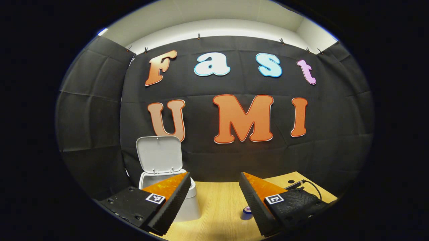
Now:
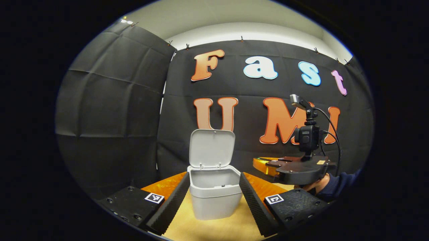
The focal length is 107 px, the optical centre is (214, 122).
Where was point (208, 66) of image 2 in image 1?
[160, 69]
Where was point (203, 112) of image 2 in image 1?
[156, 117]
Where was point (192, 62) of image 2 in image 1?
[147, 66]
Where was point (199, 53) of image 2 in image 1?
[154, 56]
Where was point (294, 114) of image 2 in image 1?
[249, 110]
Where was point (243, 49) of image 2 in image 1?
[197, 47]
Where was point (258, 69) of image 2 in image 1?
[210, 66]
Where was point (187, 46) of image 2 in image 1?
[146, 49]
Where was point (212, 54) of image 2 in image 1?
[165, 56]
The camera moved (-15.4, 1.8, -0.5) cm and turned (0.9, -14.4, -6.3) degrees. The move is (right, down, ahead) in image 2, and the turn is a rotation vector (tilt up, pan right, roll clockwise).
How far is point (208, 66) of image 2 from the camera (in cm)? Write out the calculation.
In image 1: (160, 69)
Lens distortion: too large to triangulate
Depth ≈ 84.8 cm
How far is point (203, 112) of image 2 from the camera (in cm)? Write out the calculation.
In image 1: (156, 117)
Lens distortion: too large to triangulate
Depth ≈ 83.1 cm
